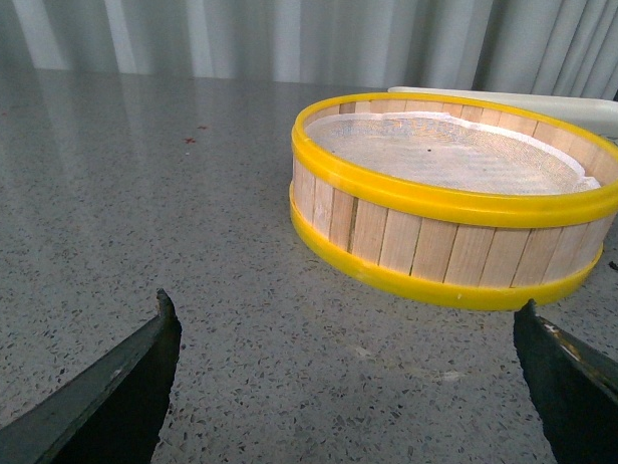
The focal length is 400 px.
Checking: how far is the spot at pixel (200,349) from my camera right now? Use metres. around 0.184 metres
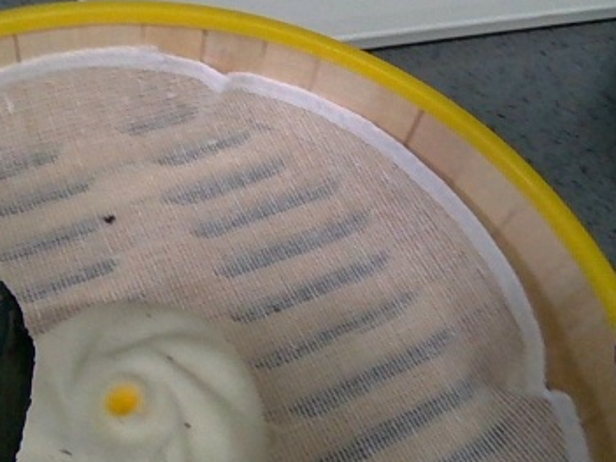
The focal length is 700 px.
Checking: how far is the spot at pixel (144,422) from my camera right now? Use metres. around 0.128 metres
